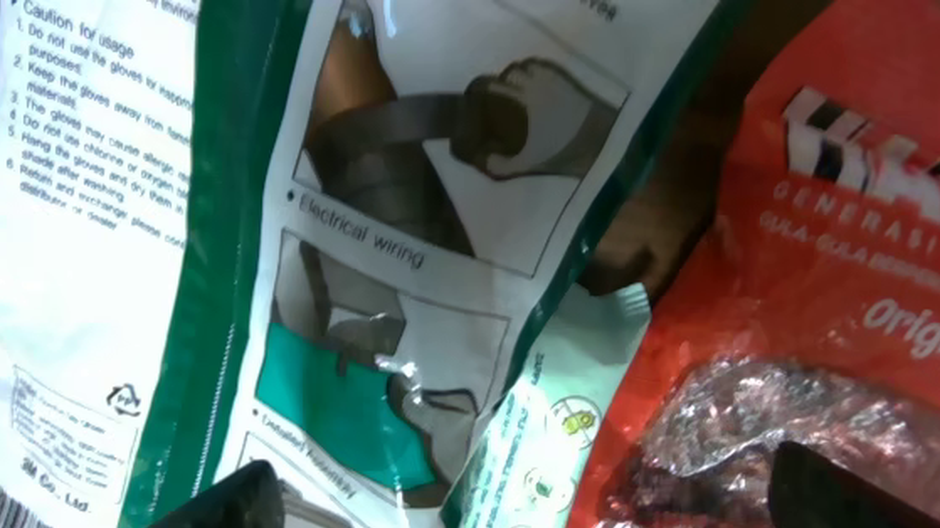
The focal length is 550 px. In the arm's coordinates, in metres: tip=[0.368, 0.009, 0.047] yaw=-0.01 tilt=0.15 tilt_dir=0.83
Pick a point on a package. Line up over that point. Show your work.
Package: pixel (851, 330)
Where the gripper would land: (499, 416)
Error right in the image ≈ 0.072 m
Error up in the image ≈ 0.023 m
Image right, in the arm's axes = (cos(yaw), sin(yaw)) = (cos(-0.01), sin(-0.01)) = (1.000, -0.010)
Image up, in the arm's axes = (-sin(yaw), cos(yaw)) = (0.010, 1.000)
Move = error right × image right + error up × image up = 0.072 × (1.000, -0.010) + 0.023 × (0.010, 1.000) = (0.072, 0.022) m
Target = tip + move = (0.368, 0.009) + (0.072, 0.022) = (0.440, 0.031) m
Distance to move = √(0.072² + 0.022²) = 0.075 m
Lined up before moving (within 0.02 m)? 0.075 ≥ 0.02, so no
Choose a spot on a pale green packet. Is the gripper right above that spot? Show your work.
Pale green packet: pixel (512, 498)
Where the gripper would land: (499, 416)
Error right in the image ≈ 0.003 m
Error up in the image ≈ -0.023 m
Image right, in the arm's axes = (cos(yaw), sin(yaw)) = (cos(-0.01), sin(-0.01)) = (1.000, -0.010)
Image up, in the arm's axes = (-sin(yaw), cos(yaw)) = (0.010, 1.000)
Move = error right × image right + error up × image up = 0.003 × (1.000, -0.010) + (-0.023) × (0.010, 1.000) = (0.003, -0.023) m
Target = tip + move = (0.368, 0.009) + (0.003, -0.023) = (0.371, -0.014) m
Distance to move = √(0.003² + (-0.023)²) = 0.023 m
Lined up (within 0.02 m)? 0.023 ≥ 0.02, so no
